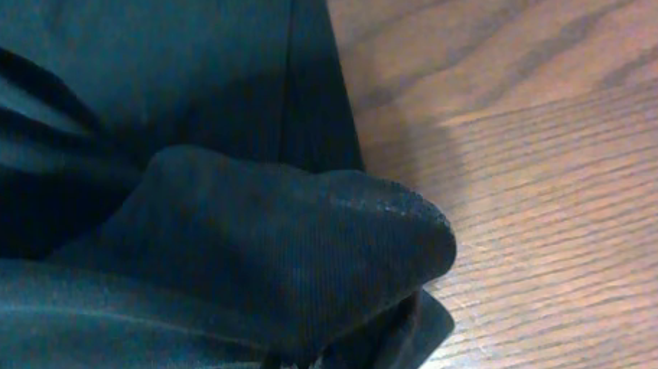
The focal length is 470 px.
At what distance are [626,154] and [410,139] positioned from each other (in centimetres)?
8.7

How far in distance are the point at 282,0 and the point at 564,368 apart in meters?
0.197

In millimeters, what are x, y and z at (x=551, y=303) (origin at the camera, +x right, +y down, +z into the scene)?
(95, 51, 202)

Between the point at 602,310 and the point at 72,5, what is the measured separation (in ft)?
0.850

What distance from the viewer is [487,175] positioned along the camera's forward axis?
0.650 ft

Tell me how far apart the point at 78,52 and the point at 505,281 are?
20.8 cm

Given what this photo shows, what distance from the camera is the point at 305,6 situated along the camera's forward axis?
0.639ft

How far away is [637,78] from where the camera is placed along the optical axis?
19.2cm

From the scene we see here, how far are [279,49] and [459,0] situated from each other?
0.075 metres

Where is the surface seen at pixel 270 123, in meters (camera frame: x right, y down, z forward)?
(-0.025, -0.026, 0.200)

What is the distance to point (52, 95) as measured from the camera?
0.648ft

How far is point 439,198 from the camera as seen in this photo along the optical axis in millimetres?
200

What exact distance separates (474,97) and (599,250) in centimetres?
8.2

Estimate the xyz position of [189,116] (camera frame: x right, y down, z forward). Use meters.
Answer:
(-0.060, -0.029, 0.200)

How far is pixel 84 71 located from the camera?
19.8 cm

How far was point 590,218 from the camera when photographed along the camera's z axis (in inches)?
7.78

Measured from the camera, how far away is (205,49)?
196 millimetres

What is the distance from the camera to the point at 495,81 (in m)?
0.195
